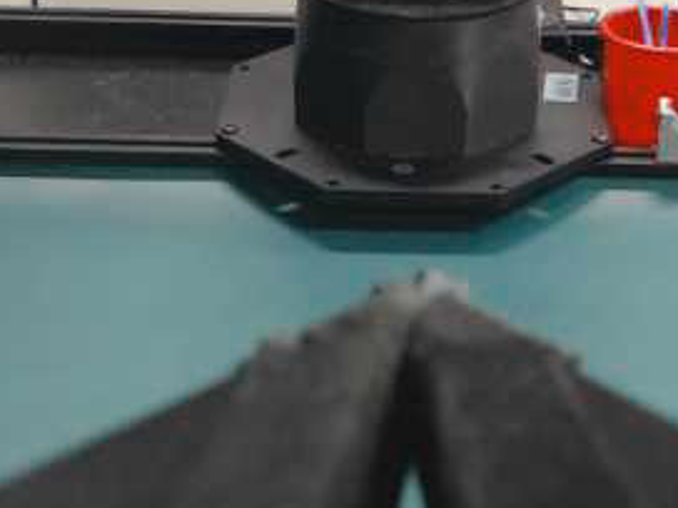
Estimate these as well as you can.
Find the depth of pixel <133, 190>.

81.2 centimetres.

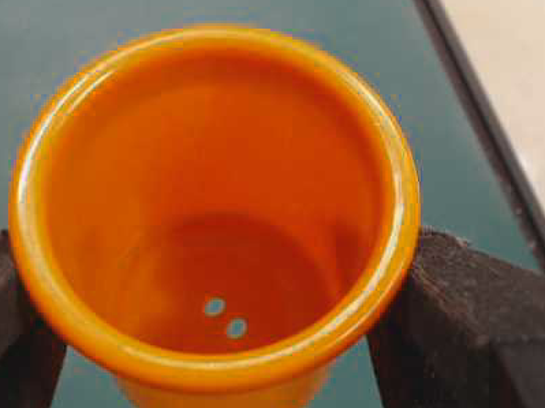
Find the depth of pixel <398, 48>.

40.9 centimetres.

